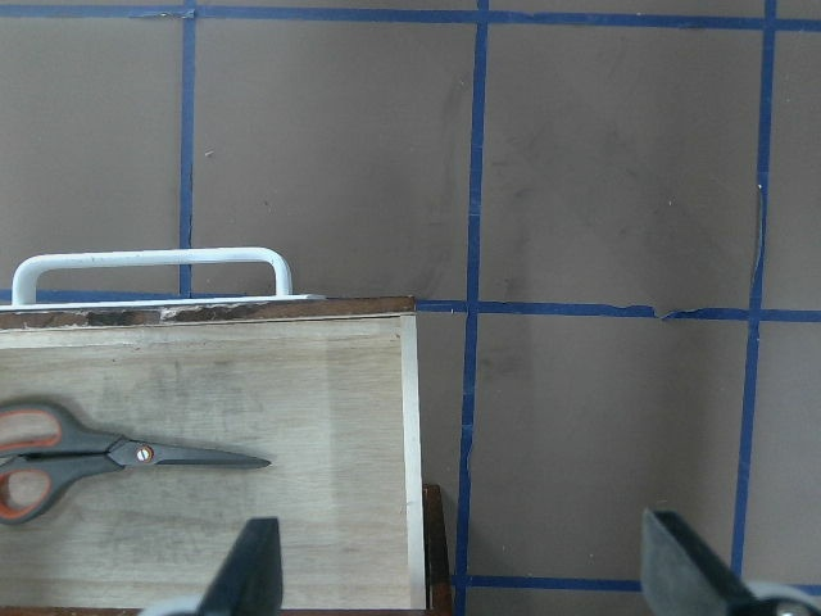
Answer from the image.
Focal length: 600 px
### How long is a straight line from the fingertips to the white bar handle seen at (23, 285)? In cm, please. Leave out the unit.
32.3

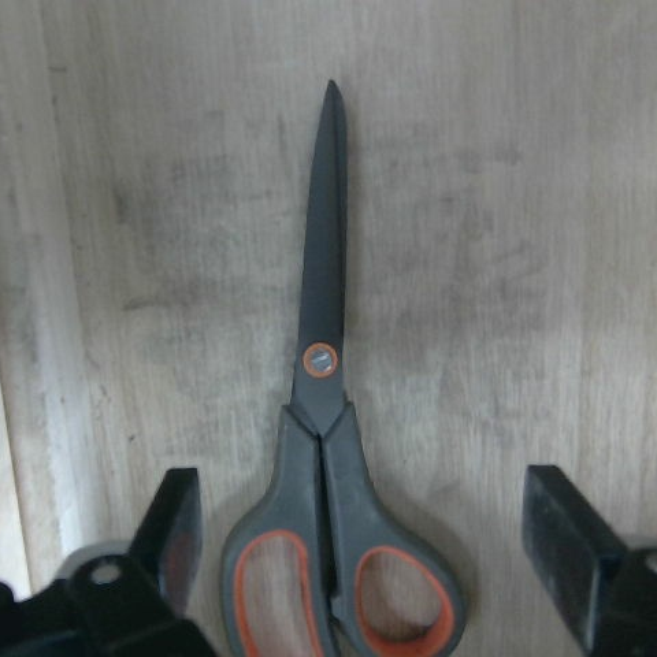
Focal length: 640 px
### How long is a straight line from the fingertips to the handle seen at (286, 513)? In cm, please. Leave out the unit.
4.8

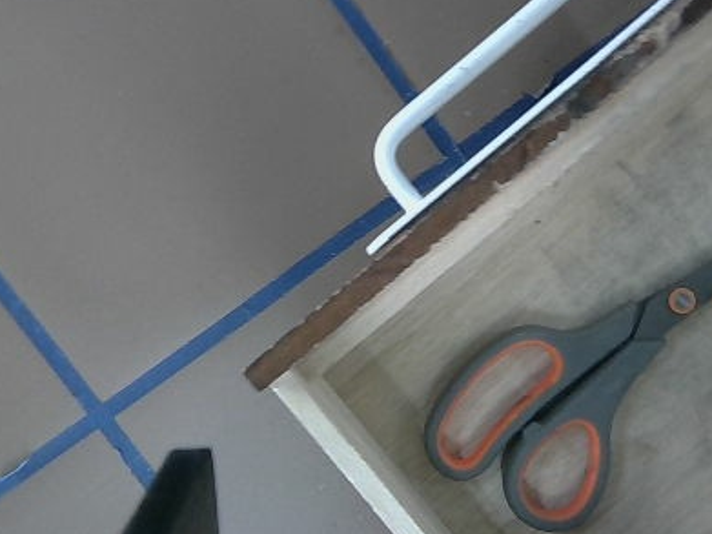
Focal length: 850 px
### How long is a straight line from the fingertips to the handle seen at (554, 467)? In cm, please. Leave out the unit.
20.4

